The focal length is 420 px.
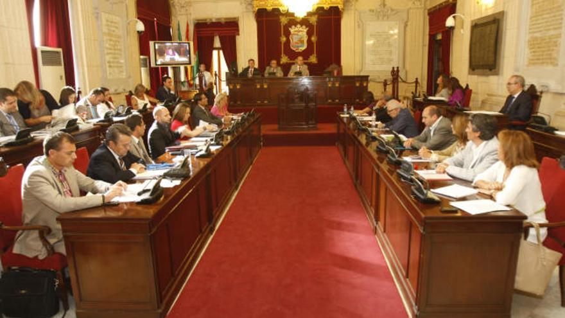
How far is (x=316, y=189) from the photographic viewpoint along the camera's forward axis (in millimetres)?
5715

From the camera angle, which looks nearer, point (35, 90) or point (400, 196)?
point (400, 196)

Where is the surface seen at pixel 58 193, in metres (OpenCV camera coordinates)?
(-1.43, 0.22, 2.70)

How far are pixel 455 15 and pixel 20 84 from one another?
29.2ft

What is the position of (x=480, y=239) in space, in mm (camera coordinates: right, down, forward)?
(1165, 476, 2488)

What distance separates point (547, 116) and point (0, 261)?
681 cm

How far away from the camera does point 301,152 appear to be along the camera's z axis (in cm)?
820

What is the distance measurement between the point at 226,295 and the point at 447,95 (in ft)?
23.6

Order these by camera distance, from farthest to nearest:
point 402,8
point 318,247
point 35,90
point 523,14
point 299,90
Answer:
point 402,8 → point 299,90 → point 523,14 → point 35,90 → point 318,247

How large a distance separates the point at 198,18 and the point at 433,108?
9856 mm

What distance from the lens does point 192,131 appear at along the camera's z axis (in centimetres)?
571

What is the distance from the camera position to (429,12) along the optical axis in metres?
12.0

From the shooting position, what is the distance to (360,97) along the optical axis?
10719mm

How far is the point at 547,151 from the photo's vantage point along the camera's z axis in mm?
4875

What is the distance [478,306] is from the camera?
2586 mm

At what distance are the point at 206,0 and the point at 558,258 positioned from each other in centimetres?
1213

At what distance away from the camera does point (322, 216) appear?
4.66 meters

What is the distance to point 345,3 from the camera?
1248 cm

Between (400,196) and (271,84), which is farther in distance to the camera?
(271,84)

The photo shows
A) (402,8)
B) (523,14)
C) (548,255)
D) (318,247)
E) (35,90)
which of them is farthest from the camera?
(402,8)

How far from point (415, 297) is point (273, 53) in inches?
440

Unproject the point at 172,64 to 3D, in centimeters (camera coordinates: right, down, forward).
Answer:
(-289, -248, 1110)

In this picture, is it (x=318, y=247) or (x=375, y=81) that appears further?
(x=375, y=81)
